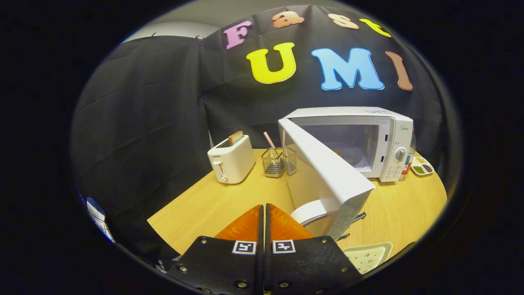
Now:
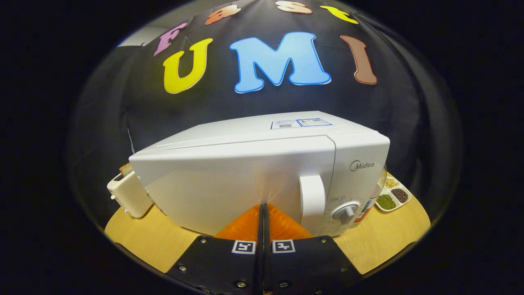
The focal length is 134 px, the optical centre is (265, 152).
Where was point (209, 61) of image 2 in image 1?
[296, 62]
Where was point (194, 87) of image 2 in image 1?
[287, 80]
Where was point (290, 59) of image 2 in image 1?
[357, 69]
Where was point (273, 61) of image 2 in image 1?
[346, 69]
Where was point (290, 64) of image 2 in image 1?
[358, 73]
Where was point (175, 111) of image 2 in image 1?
[268, 97]
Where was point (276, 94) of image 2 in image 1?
[350, 93]
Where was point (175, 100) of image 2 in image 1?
[265, 89]
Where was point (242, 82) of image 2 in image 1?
[327, 82]
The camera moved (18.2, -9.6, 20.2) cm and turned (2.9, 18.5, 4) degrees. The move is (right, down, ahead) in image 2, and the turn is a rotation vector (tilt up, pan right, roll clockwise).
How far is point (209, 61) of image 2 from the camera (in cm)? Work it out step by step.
Match in image 1: (296, 62)
Lens distortion: too large to triangulate
Depth by eye ≈ 39.6 cm
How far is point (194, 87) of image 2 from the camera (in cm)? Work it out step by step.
Match in image 1: (287, 80)
Lens distortion: too large to triangulate
Depth by eye ≈ 44.6 cm
